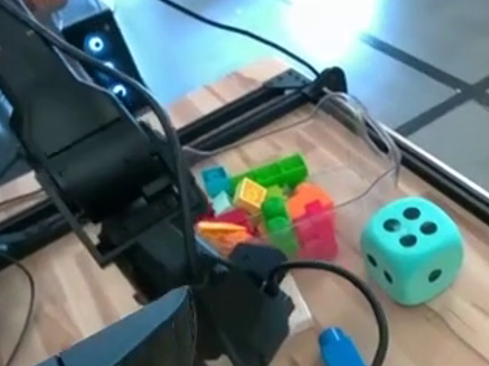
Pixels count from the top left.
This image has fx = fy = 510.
Q1. If paint floods the photo upward from the bottom, does the blue block at column 339, row 351 stay clear of it longer than the light-blue block at column 410, row 234? Return JSON.
A1. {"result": "no"}

Q2. In the camera image, is it false that the light-blue block at column 410, row 234 isn't on the small yellow block at column 249, row 196's right? Return JSON.
A2. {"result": "yes"}

Q3. Loading items starting from the right side of the image, is the light-blue block at column 410, row 234 loaded after or before the small yellow block at column 249, row 196? Return JSON.
A3. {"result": "before"}

Q4. If this photo were turned upside down, which would then appear higher in it: the blue block at column 339, row 351 or the small yellow block at column 249, row 196? Return JSON.
A4. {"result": "the blue block"}

Q5. In a list sorted by decreasing x-coordinate, would an object exactly at the image centre come before or after the blue block at column 339, row 351? Return JSON.
A5. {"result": "after"}

